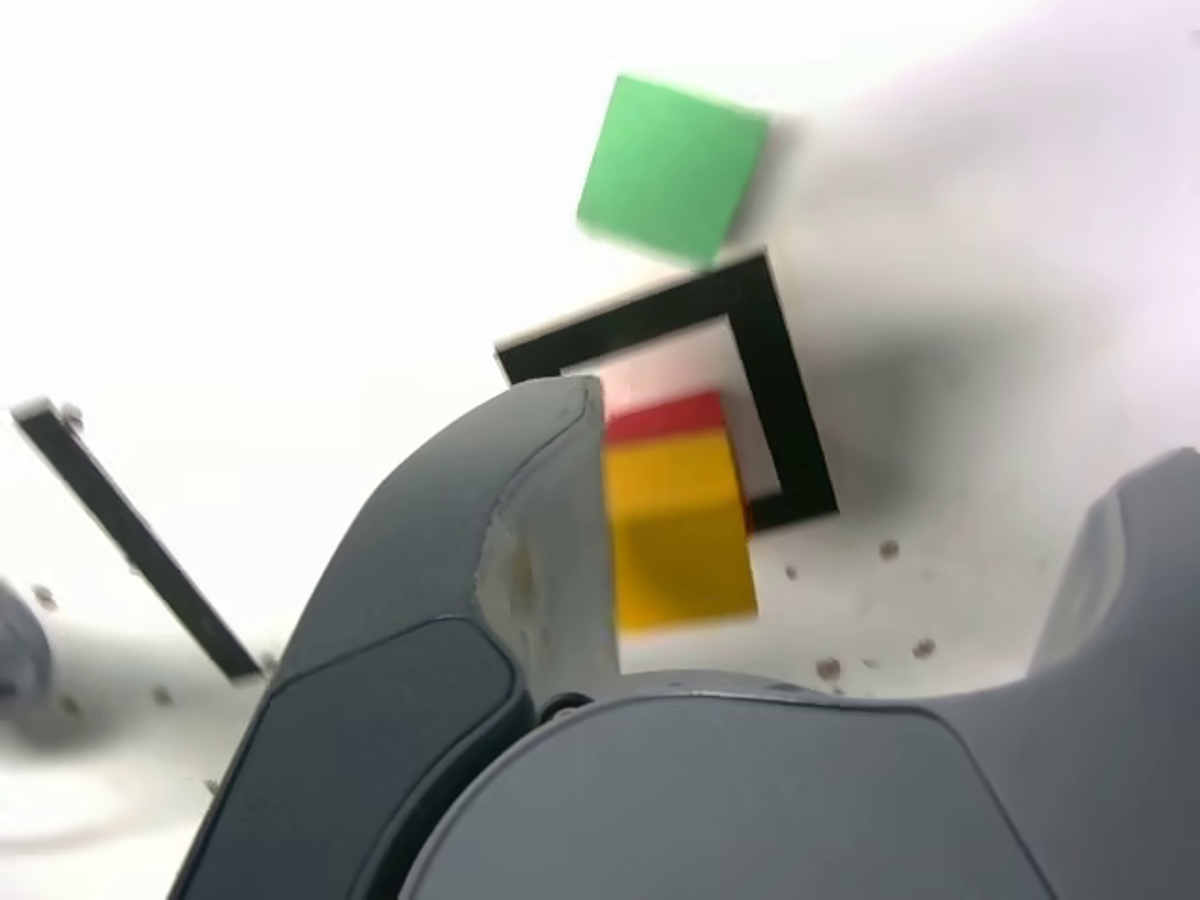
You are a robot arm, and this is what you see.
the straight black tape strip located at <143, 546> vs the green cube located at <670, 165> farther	straight black tape strip
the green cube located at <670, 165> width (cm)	4.1
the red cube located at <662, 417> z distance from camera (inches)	9.8
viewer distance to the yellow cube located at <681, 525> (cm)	19.9
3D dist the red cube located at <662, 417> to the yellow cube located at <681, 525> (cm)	5.9
